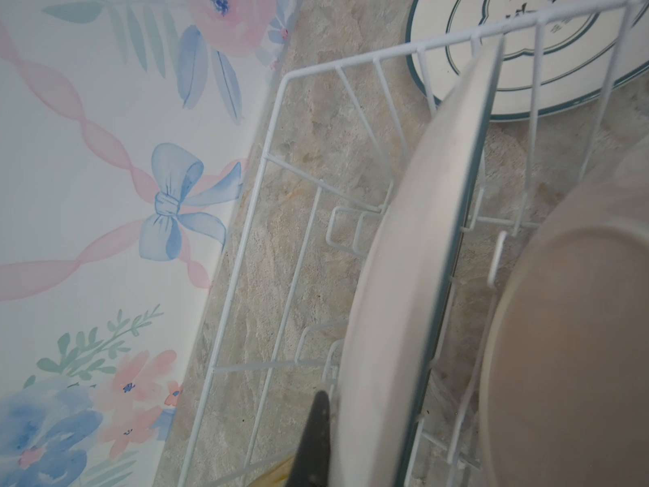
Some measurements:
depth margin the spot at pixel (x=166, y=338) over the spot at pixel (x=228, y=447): 3.1 inches
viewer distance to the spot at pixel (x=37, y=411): 12.7 inches
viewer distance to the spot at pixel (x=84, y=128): 11.9 inches
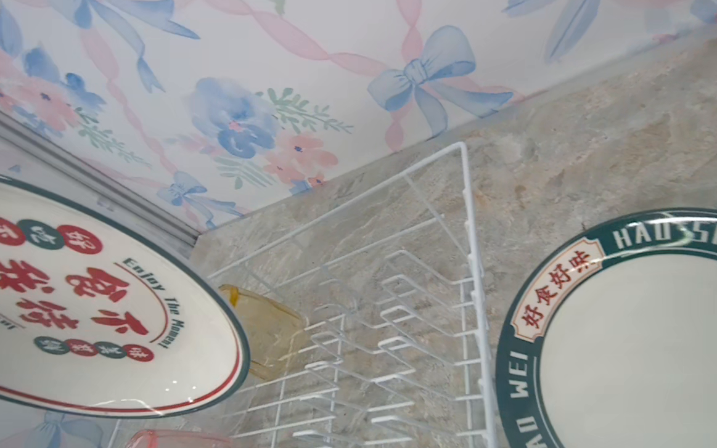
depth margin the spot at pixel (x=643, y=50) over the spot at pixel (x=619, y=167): 2.3 inches
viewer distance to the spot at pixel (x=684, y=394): 9.0 inches
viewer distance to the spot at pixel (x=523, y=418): 10.4 inches
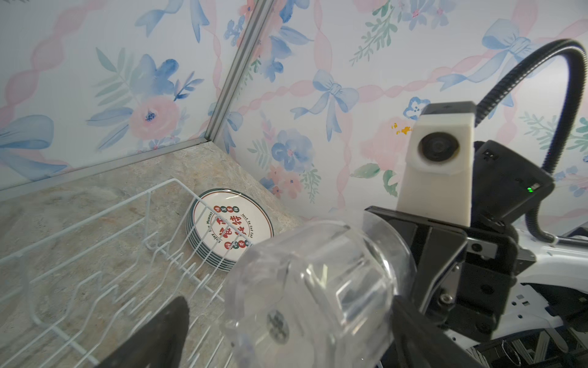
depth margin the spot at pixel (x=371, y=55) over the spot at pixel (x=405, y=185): 15.0 inches
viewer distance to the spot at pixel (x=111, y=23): 12.8 inches
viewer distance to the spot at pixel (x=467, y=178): 5.3 inches
